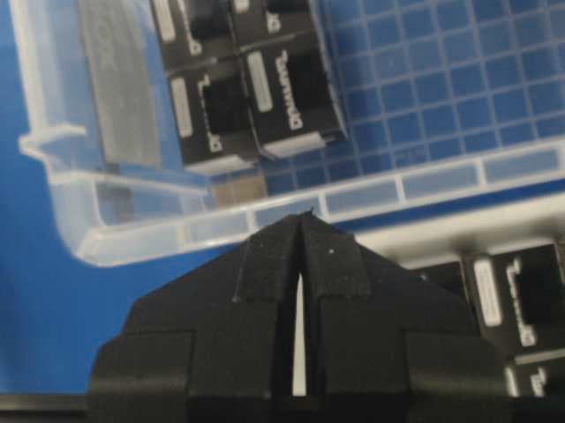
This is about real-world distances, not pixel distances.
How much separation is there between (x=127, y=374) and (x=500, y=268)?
267 mm

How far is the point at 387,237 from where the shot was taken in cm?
34.0

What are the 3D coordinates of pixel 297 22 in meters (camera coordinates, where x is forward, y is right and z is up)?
(0.334, 0.011, 0.115)

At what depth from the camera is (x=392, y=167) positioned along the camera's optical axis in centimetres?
37.6

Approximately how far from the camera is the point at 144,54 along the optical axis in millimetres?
334

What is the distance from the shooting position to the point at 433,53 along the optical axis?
371 mm

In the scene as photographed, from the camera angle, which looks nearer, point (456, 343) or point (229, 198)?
point (456, 343)

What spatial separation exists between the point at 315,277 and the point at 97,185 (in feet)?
0.579

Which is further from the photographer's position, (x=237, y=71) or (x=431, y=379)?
(x=237, y=71)

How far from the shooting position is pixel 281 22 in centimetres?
33.6

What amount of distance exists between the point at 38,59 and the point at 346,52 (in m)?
0.204

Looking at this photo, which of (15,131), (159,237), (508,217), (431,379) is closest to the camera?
(431,379)

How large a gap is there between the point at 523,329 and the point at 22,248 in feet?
1.128

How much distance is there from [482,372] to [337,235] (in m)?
0.057

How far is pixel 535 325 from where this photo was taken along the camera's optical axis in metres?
0.302

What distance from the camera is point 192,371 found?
0.259 feet

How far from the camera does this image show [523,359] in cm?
30.3

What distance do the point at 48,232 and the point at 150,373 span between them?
0.373 metres

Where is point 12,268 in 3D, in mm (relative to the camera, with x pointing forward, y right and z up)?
(427, -198, -36)

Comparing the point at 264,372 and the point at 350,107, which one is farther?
the point at 350,107

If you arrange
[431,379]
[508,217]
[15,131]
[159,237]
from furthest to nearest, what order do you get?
[15,131] → [508,217] → [159,237] → [431,379]

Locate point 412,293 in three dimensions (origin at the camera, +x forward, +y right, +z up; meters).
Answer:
(0.094, 0.022, -0.012)

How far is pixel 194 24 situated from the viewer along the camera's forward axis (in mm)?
346
